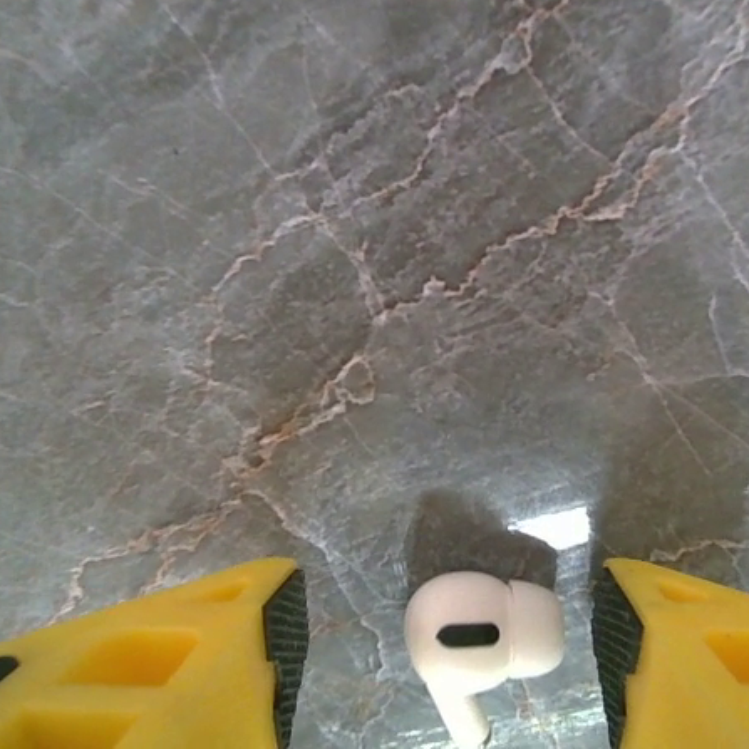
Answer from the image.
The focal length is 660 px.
distance gripper fingertips→the white earbud at (483, 629)? 1.1cm
